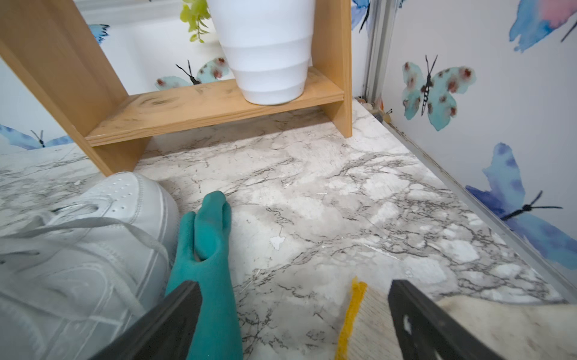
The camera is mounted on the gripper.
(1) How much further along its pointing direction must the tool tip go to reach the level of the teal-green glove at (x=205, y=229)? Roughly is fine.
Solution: 8 cm in the pointing direction.
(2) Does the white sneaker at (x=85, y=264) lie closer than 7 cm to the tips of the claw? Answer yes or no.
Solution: No.
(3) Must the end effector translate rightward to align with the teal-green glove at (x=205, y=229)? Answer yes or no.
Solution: No.
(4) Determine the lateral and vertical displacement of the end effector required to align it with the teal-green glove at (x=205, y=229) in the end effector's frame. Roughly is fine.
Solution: Go 8 cm left and 3 cm down.
